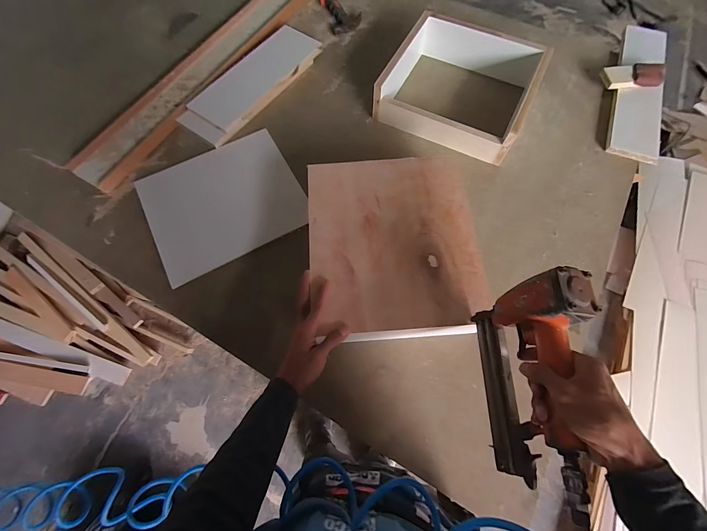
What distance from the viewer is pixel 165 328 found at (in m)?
1.339

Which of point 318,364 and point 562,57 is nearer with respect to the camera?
point 318,364

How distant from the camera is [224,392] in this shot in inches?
51.70

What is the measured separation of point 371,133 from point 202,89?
452mm

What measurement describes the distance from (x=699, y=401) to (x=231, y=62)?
2.011 m

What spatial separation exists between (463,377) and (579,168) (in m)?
0.576

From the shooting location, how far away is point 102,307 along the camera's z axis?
1269mm

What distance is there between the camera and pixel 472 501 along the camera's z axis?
49.4 centimetres

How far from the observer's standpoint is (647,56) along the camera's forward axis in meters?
0.845

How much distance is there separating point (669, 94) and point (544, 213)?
2.057 m

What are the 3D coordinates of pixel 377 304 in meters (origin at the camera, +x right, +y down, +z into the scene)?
(0.041, 0.065, 0.513)

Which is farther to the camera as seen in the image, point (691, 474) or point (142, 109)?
point (691, 474)

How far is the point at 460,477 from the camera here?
1.679ft

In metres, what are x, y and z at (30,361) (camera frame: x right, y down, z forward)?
(-1.327, 0.394, 1.279)

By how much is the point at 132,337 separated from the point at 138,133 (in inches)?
35.95

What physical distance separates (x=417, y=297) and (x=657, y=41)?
1.049 meters

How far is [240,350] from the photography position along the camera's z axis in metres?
0.606

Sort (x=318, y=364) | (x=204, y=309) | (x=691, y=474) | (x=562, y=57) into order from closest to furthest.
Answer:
(x=318, y=364), (x=204, y=309), (x=562, y=57), (x=691, y=474)

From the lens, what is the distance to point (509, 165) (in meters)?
0.757

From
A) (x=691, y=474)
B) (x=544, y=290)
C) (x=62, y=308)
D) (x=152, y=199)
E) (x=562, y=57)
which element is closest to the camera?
(x=544, y=290)

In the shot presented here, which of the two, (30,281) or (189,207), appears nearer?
(189,207)

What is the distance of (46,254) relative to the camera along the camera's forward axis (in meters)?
1.302

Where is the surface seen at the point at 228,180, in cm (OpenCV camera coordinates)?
(-29.5, -19.9, 73.2)
